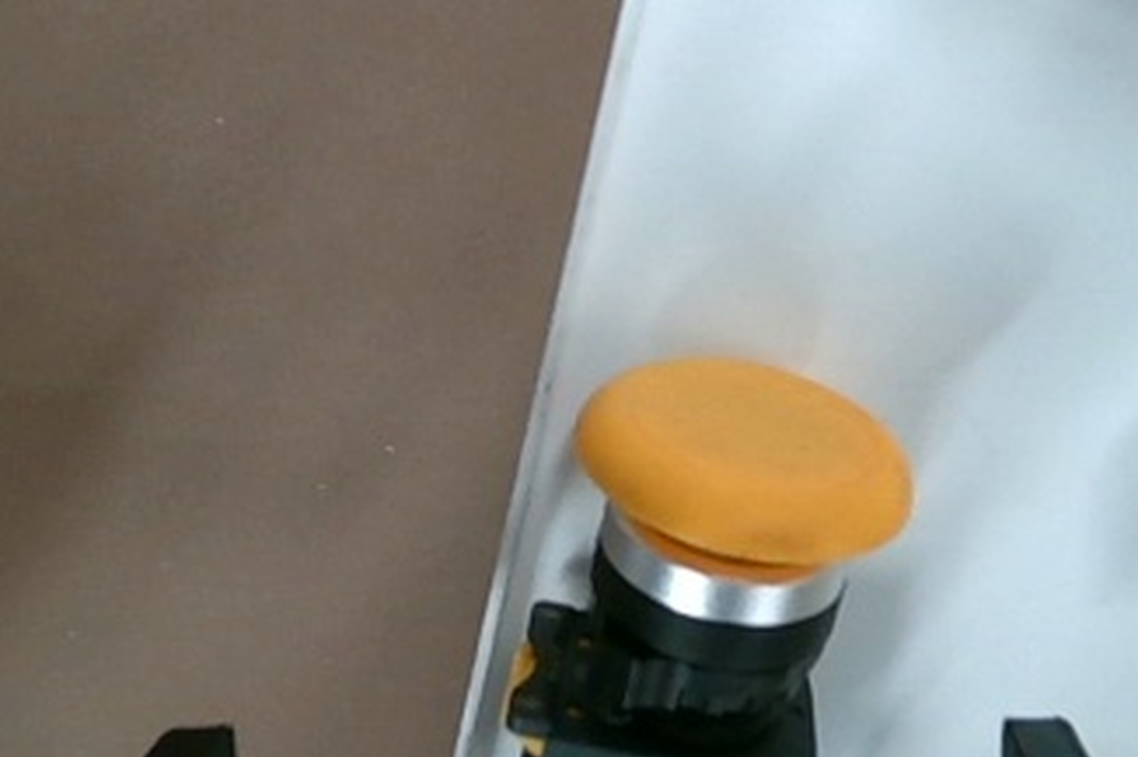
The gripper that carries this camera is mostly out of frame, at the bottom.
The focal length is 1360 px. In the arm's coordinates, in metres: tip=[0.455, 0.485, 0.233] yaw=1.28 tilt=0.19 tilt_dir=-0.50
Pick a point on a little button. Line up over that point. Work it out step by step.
Little button: at (696, 671)
Going straight down, the gripper lands at: (621, 751)
Gap right in the picture: about 0.010 m
Gap up in the picture: about 0.016 m
Picture right, in the arm's axes = (cos(yaw), sin(yaw)) = (cos(1.28), sin(1.28)) = (0.287, 0.958)
Picture up, in the arm's axes = (-sin(yaw), cos(yaw)) = (-0.958, 0.287)
Move = gap right * picture right + gap up * picture up = 0.010 * (0.287, 0.958) + 0.016 * (-0.958, 0.287) = (-0.012, 0.014) m
Target = tip + move = (0.455, 0.485) + (-0.012, 0.014) = (0.443, 0.499) m
Length of the move = sqrt((-0.012)^2 + 0.014^2) = 0.018 m
Lined up to begin with (within 0.02 m)? 0.018 < 0.02, so yes
